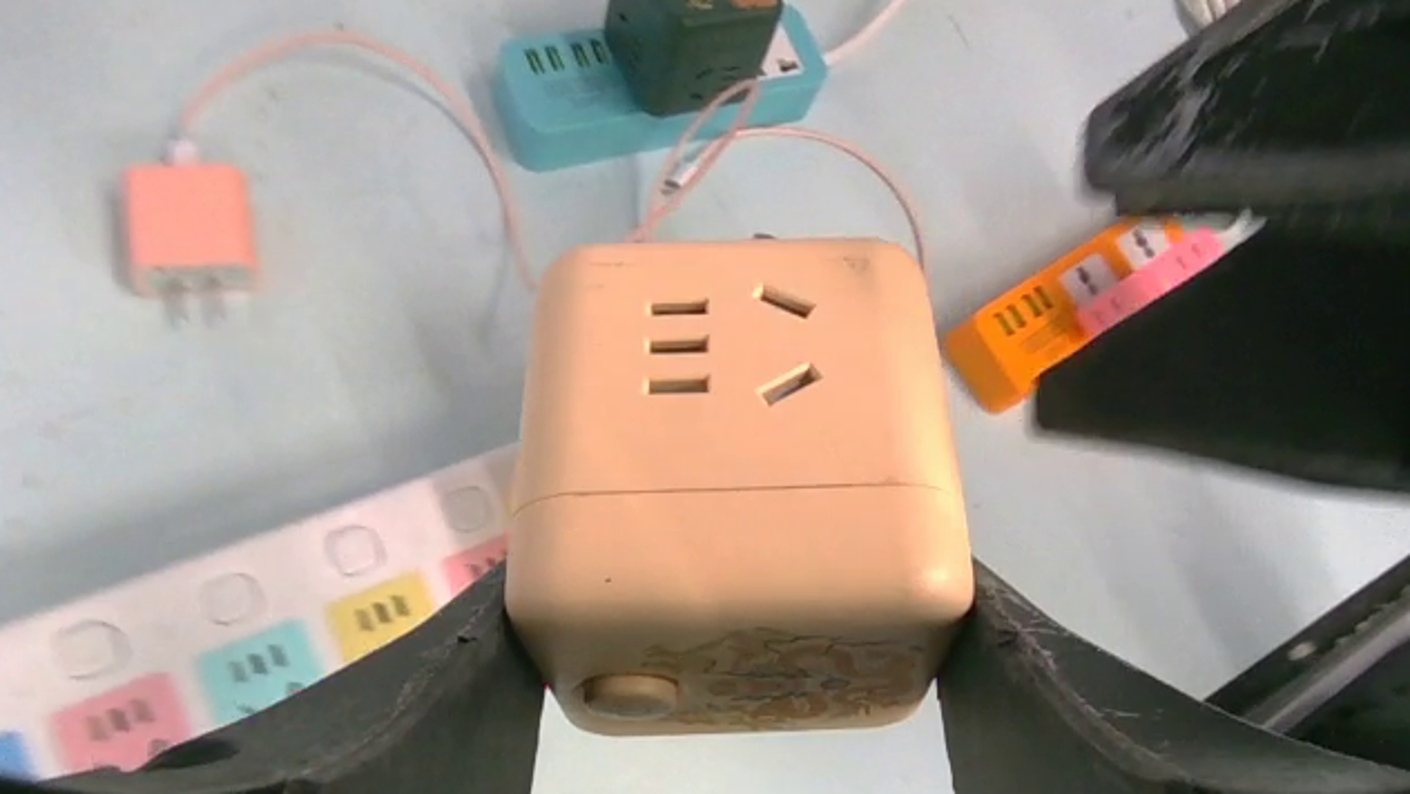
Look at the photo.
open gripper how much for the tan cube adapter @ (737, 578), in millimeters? 54
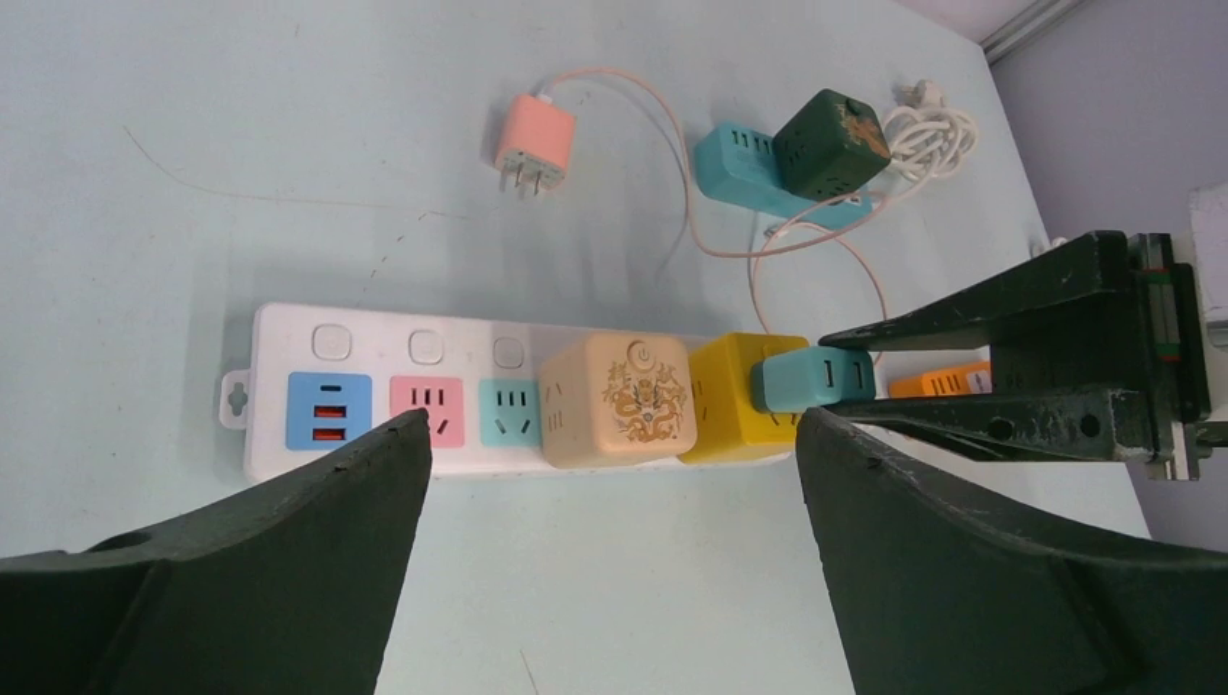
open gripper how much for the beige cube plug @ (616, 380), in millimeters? 73
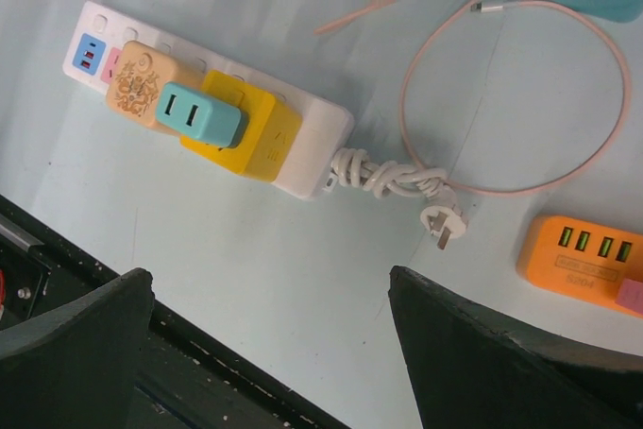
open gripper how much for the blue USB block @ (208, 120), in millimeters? 27
